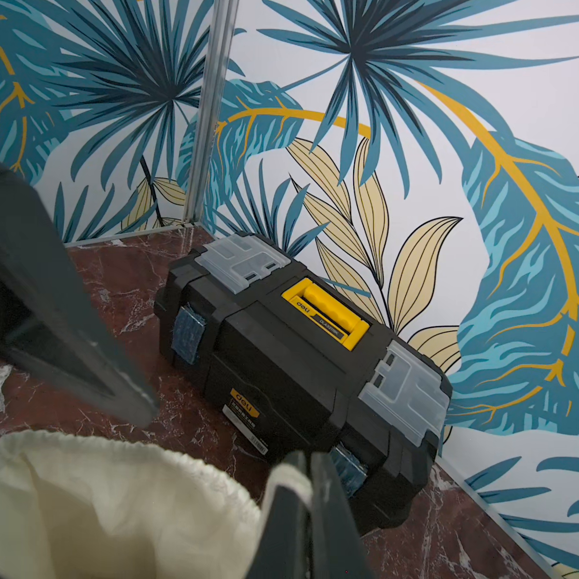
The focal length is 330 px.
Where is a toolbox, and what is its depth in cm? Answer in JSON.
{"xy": [316, 380], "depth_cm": 37.7}
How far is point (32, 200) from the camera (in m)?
0.099
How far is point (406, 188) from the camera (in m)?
0.534
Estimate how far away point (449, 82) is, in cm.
46.2
